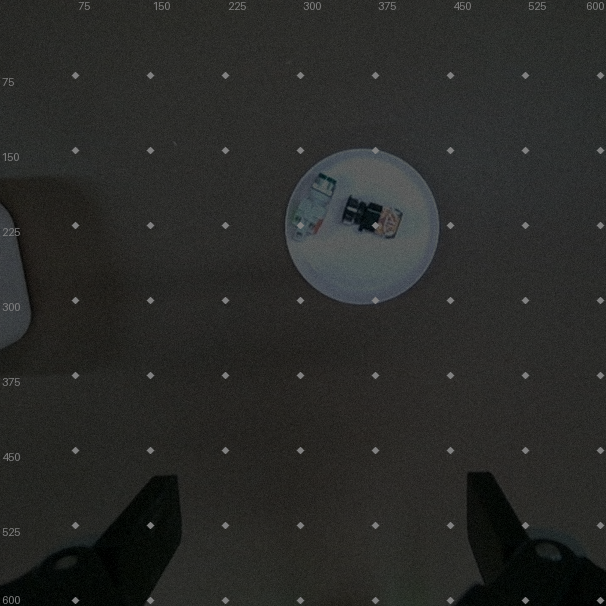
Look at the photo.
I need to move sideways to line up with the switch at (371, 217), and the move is 3 centimeters right.
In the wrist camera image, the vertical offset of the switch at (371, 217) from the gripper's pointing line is 11 centimeters up.
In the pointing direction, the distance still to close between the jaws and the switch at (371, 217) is 43 centimeters.
